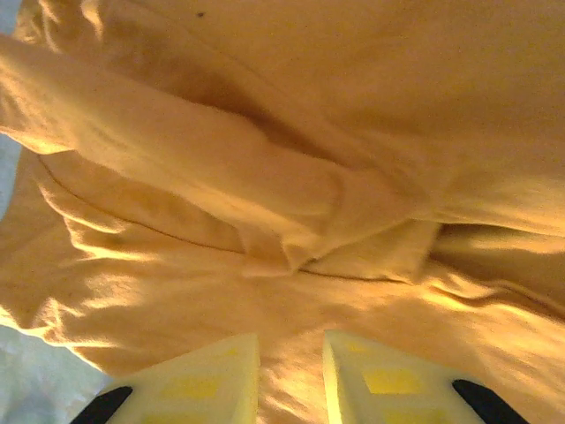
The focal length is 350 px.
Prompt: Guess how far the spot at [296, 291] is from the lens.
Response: 15.2 cm

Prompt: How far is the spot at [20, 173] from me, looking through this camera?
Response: 19.9 cm

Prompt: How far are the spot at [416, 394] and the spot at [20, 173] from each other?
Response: 23.2 cm

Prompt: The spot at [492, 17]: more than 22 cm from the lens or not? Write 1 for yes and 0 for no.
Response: 0

